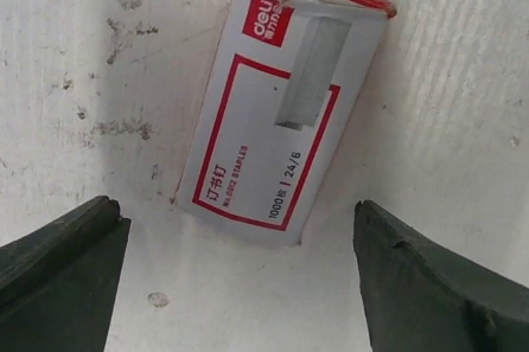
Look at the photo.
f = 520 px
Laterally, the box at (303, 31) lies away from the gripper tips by 1.6 cm to the right.
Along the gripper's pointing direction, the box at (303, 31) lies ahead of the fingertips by 1.3 cm.
